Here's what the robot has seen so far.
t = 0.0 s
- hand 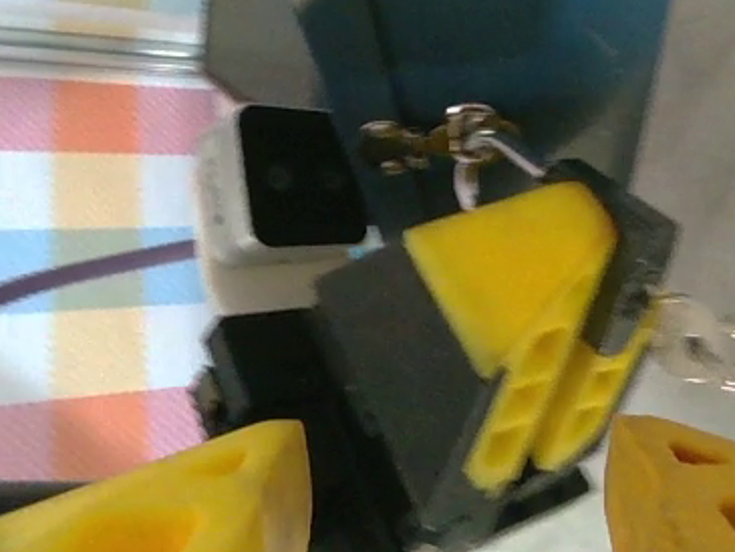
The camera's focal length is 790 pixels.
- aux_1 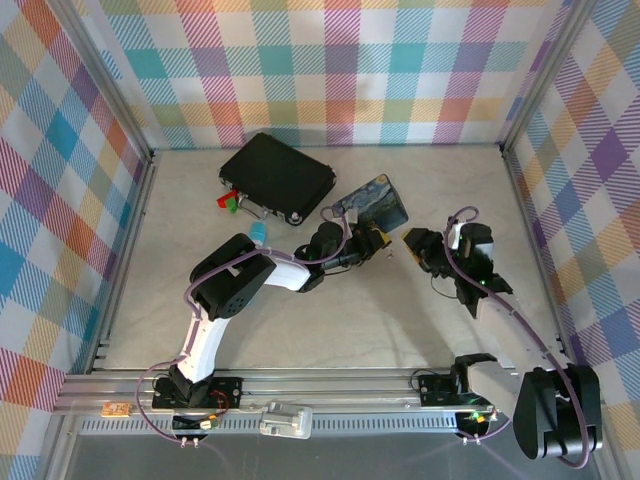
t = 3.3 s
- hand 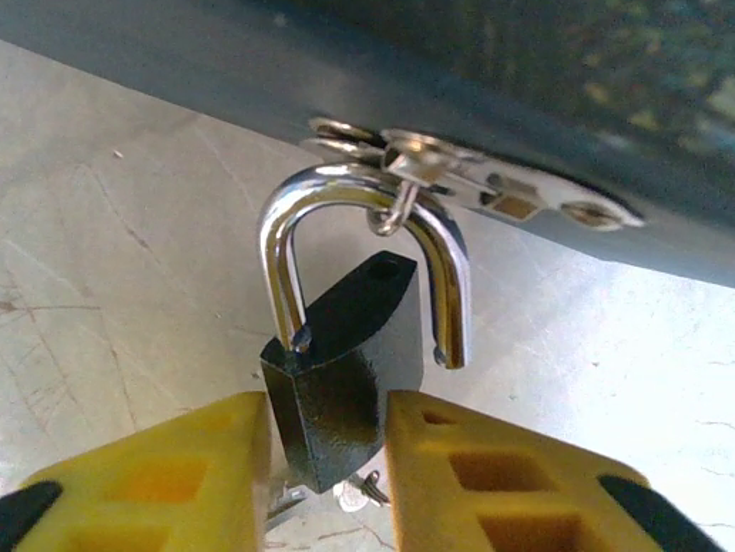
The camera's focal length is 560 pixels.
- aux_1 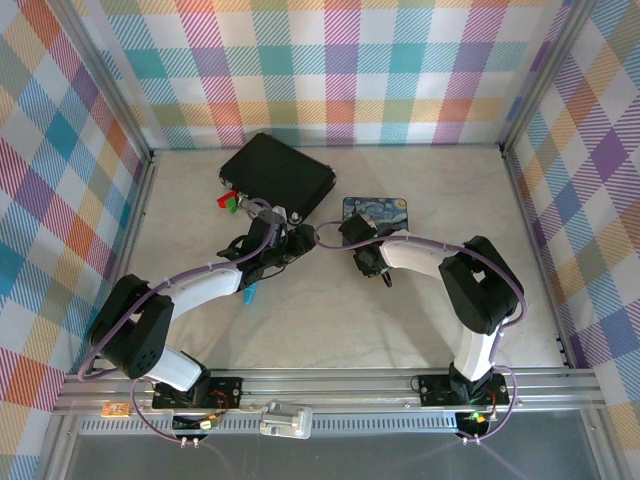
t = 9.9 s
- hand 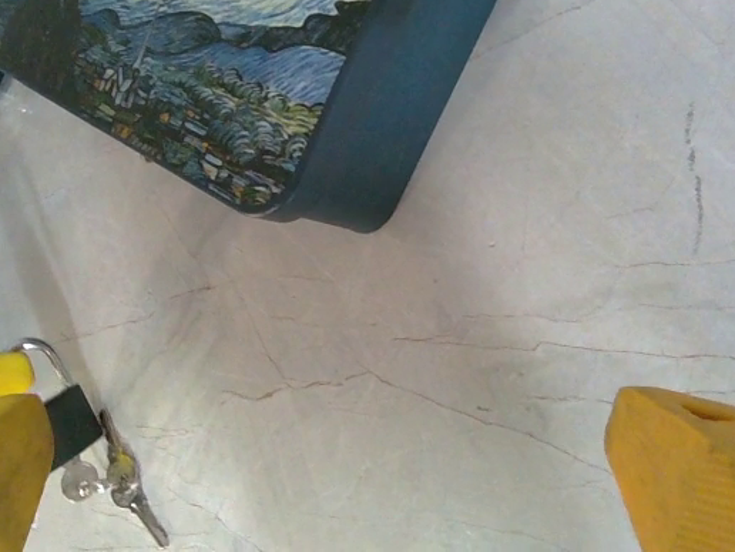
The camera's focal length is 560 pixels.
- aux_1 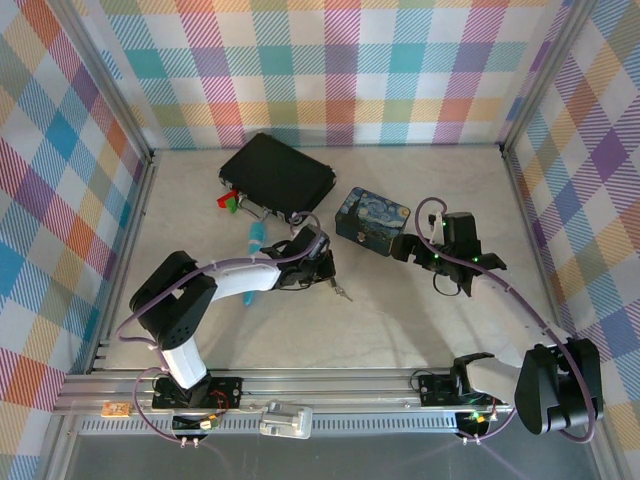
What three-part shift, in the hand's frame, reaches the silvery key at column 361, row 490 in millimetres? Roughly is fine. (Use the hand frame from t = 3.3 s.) right by 7, then down by 30, then forward by 10
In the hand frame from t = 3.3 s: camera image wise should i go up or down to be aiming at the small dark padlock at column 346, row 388 up
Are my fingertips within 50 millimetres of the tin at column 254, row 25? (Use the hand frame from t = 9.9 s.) No.
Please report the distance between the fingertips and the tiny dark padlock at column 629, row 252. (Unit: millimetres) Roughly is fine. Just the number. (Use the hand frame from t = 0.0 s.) 72
